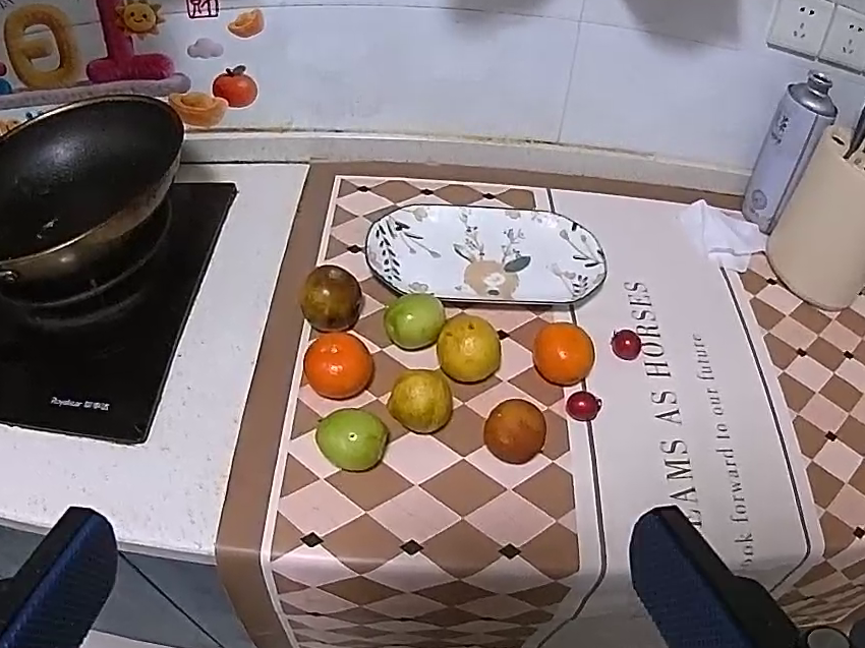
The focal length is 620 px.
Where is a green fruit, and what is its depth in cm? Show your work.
Location: (353, 437)
Endpoints: (326, 417), (380, 460)
Size in the image = √((380 − 326)² + (460 − 417)²) = 69 px
Real size ≈ 5.9 cm
Depth = focal length × real size / size in the image = 620 × 5.9 / 69 = 53.0 cm
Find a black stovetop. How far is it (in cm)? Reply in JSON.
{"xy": [93, 377], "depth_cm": 60.4}
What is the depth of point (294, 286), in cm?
69.1
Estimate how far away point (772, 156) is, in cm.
70.0
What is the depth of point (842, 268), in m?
0.617
